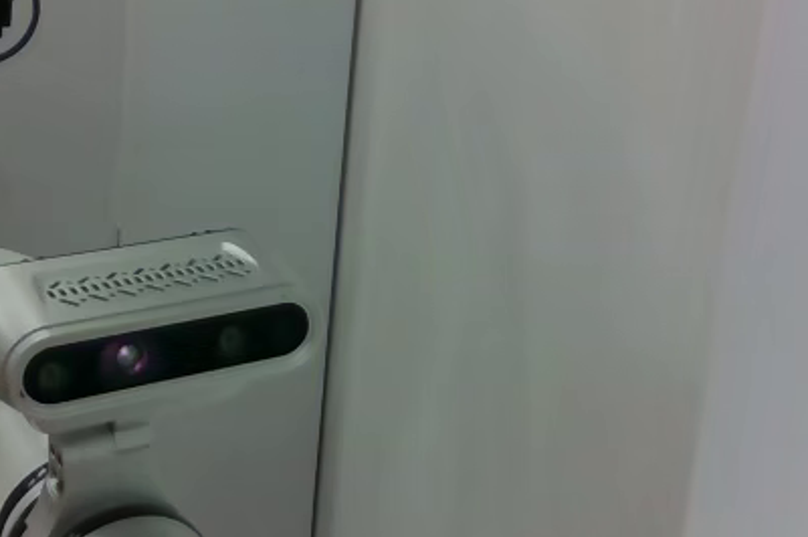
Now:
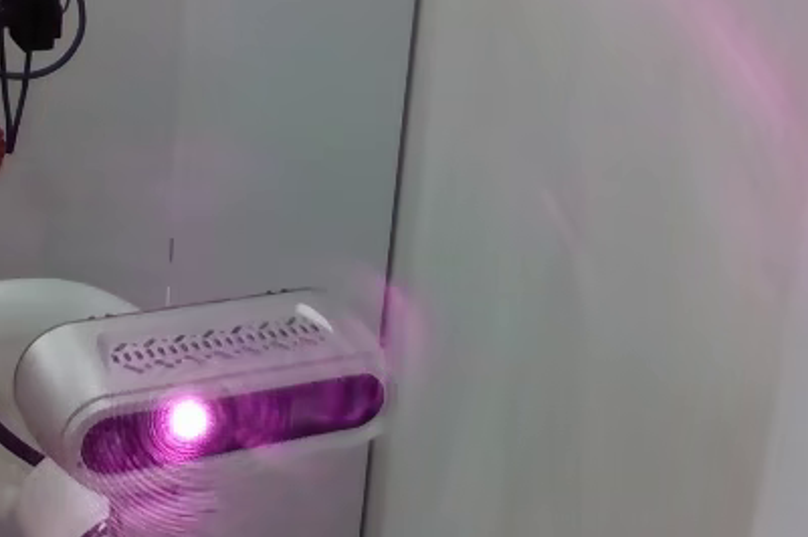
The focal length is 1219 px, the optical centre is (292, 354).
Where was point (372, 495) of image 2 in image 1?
[323, 483]
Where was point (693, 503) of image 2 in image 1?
[634, 478]
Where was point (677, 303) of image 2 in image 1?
[616, 283]
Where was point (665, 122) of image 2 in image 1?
[602, 105]
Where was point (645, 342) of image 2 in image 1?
[586, 322]
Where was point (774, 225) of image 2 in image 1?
[708, 203]
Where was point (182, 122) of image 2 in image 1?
[127, 113]
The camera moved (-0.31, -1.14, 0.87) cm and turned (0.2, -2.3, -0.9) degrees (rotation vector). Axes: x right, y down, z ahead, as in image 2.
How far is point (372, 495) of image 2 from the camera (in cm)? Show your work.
Same point in image 1: (323, 483)
Lens distortion: small
Corrected for the turn = (323, 483) rotated by (-0.2, 2.3, 0.9) degrees = (370, 488)
Parallax in y = 488 - 495 = -7 px, too small to triangulate
Depth by eye ≈ 213.2 cm
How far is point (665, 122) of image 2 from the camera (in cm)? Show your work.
Same point in image 1: (602, 105)
Lens distortion: small
Corrected for the turn = (602, 105) rotated by (-0.2, 2.3, 0.9) degrees = (658, 112)
Parallax in y = 112 - 122 = -10 px
Pixels from centre = 112 - 354 = -242 px
Depth = (focal length × move down - pixels from centre × move ahead) / parallax = (1219 × (-1.14) - (-242) × 0.87) / (-10) = (-1389.66 - (-210.54)) / (-10) = -1179.12 / (-10) = 117.9 cm
